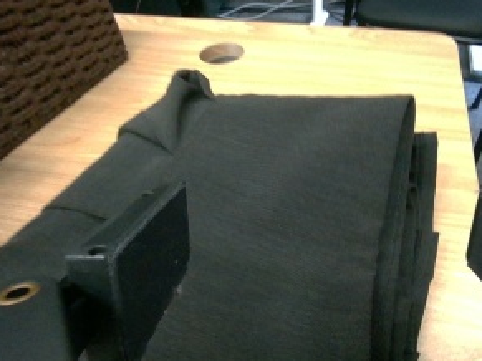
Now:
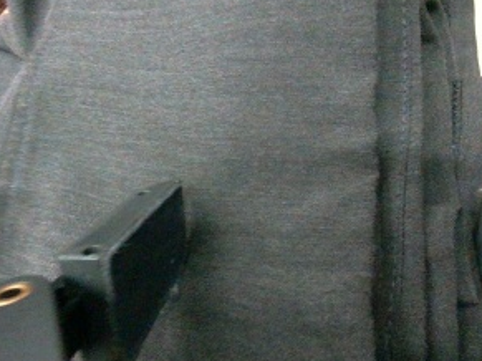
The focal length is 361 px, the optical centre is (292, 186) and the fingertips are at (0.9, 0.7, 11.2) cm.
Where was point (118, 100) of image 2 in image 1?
[233, 196]
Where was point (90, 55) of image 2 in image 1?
[217, 164]
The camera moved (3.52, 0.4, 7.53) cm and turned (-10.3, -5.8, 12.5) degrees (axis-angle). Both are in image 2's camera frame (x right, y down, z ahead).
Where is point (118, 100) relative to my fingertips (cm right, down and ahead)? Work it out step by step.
In image 1: (233, 196)
Lens distortion: small
Without the rotation = (233, 196) rotated by (10.3, 5.8, -12.5) degrees = (266, 140)
Disparity in x = 266 - 118 = 148 px
Pixels from centre = 266 - 292 = -26 px
Depth = (focal length · move right - pixels from centre · move ahead) / disparity = (361 · 3.52 - (-26) · 7.53) / 148 = (1270.72 - (-195.78)) / 148 = 1466.5 / 148 = 9.9 cm
Right of the camera = (x - centre x) · depth / focal length = (118 - 292) · 9.9 / 361 = -4.8 cm
Down from the camera = (y - centre y) · depth / focal length = (100 - 186) · 9.9 / 361 = -2.4 cm
From the fingertips = (right, down, depth) - fingertips = (-4.8, -2.4, 9.9) - (0.9, 0.7, 11.2) = (-5.7, -3.1, -1.3) cm
Between the fingers? no
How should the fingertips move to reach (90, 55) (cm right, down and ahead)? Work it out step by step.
In image 1: (217, 164)
Lens distortion: small
Without the rotation = (217, 164) rotated by (10.3, 5.8, -12.5) degrees = (243, 112)
Disparity in x = 243 - 90 = 153 px
Pixels from centre = 243 - 292 = -49 px
Depth = (focal length · move right - pixels from centre · move ahead) / disparity = (361 · 3.52 - (-49) · 7.53) / 153 = (1270.72 - (-368.97)) / 153 = 1639.69 / 153 = 10.7 cm
Right of the camera = (x - centre x) · depth / focal length = (90 - 292) · 10.7 / 361 = -6.0 cm
Down from the camera = (y - centre y) · depth / focal length = (55 - 186) · 10.7 / 361 = -3.9 cm
From the fingertips = (right, down, depth) - fingertips = (-6.0, -3.9, 10.7) - (0.9, 0.7, 11.2) = (-6.9, -4.6, -0.5) cm
Between the fingers? no
